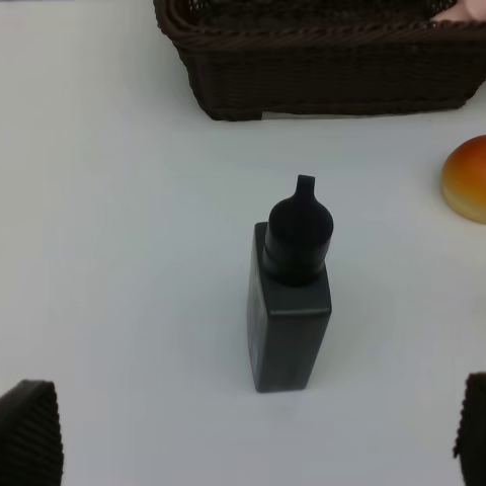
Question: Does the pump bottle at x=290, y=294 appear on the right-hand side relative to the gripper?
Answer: Yes.

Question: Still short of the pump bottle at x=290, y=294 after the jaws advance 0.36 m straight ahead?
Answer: No.

